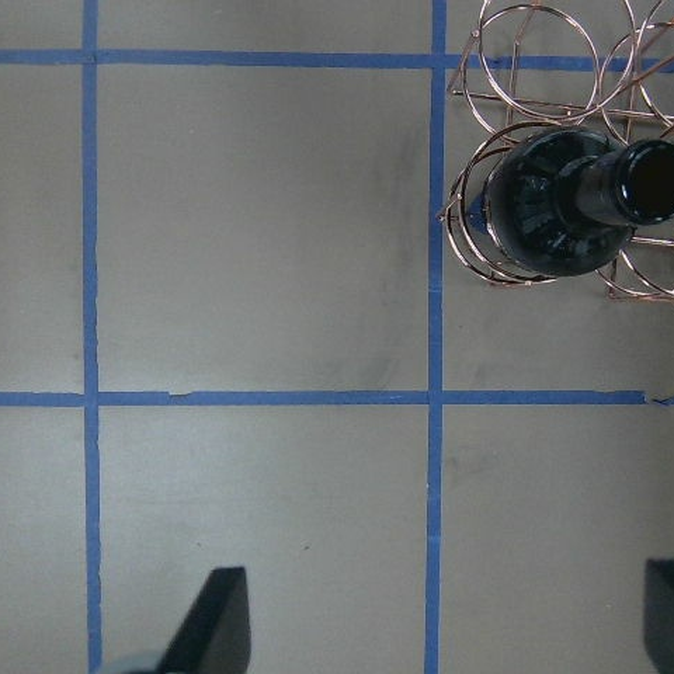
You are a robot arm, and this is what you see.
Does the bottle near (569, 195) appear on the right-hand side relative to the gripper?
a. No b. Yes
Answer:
b
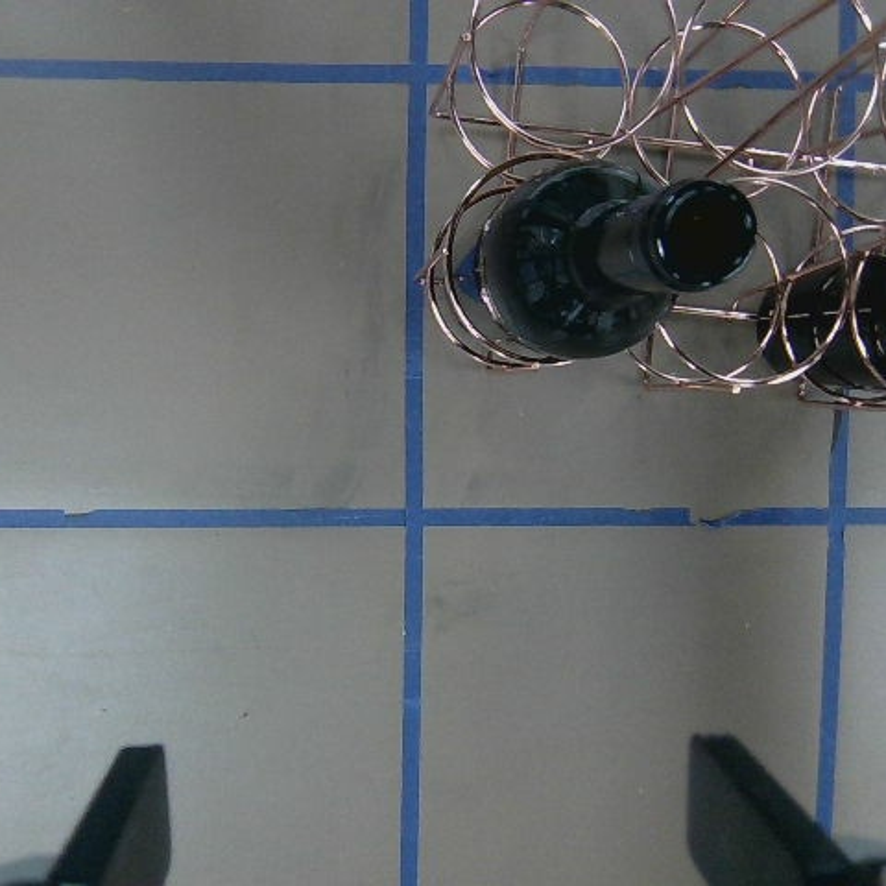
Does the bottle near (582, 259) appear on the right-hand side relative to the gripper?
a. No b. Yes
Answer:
b
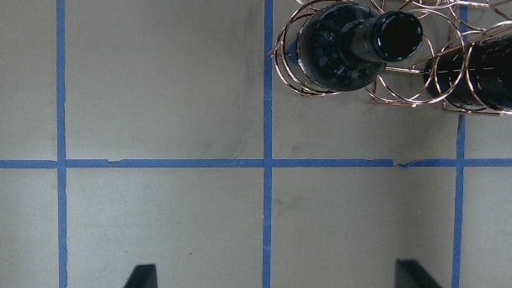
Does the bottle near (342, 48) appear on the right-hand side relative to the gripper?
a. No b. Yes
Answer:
b
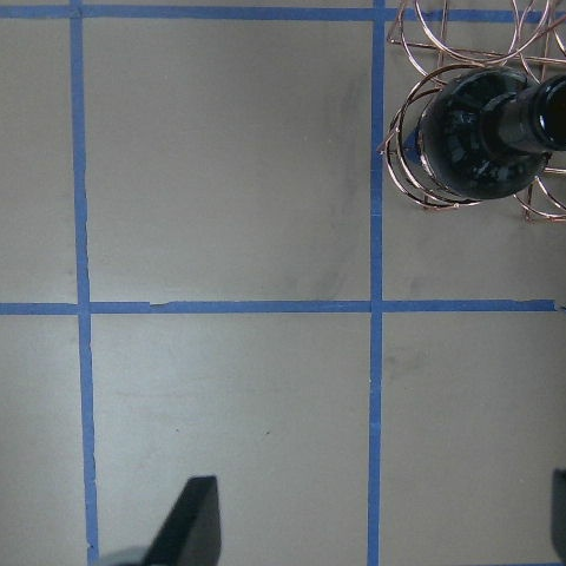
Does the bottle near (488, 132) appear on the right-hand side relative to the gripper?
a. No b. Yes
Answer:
b
